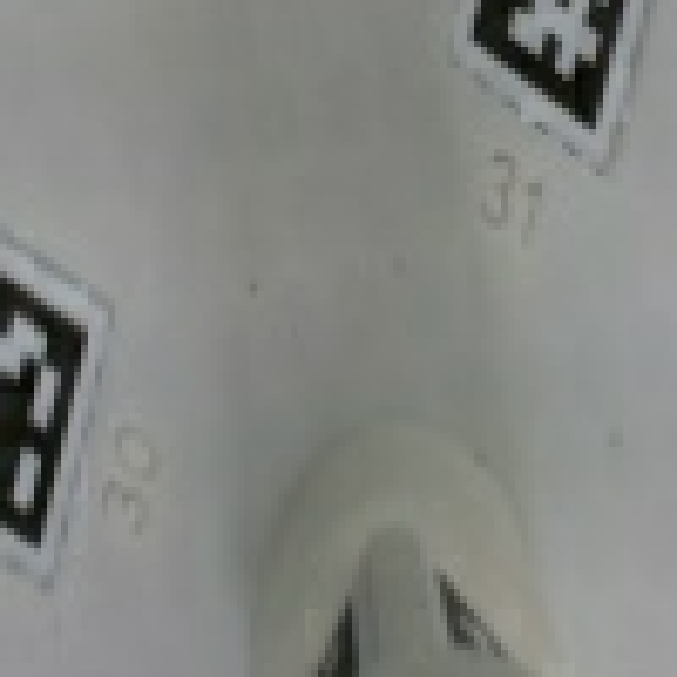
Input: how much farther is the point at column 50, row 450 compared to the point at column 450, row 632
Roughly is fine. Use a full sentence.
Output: The additional distance from the camera to the point at column 50, row 450, beyond the point at column 450, row 632, is 0.05 metres.
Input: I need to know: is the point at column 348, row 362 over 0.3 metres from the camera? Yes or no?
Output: No.
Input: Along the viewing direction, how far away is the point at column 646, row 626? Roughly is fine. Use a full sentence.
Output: The photo places the point at column 646, row 626 at a depth of 0.16 metres.
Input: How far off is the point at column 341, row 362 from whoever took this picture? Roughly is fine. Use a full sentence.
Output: Relative to the camera, the point at column 341, row 362 sits at a depth of 0.16 metres.
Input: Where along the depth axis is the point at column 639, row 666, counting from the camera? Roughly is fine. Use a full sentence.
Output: The point at column 639, row 666 sits 0.16 metres from the camera.
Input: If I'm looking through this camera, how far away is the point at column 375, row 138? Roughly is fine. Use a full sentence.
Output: From the viewpoint of this photo, the point at column 375, row 138 is 0.15 metres away.
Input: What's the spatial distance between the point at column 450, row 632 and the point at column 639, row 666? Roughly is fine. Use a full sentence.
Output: The vector from the point at column 450, row 632 to the point at column 639, row 666 has a length of 0.07 metres.
